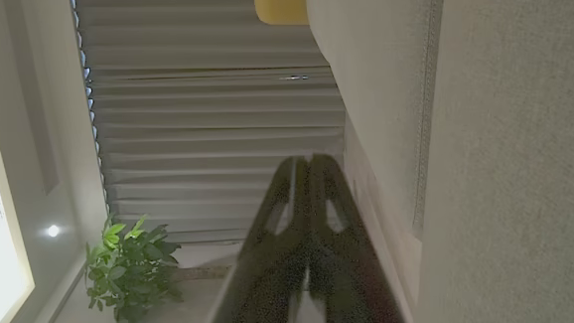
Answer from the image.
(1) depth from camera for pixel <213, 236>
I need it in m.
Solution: 4.39 m
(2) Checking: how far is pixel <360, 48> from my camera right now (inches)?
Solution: 31 in
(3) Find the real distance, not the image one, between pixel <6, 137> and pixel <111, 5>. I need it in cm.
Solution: 118 cm
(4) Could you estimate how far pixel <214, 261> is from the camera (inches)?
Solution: 159 in
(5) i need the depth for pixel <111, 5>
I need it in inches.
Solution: 141 in
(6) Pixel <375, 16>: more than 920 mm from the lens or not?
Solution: Nope
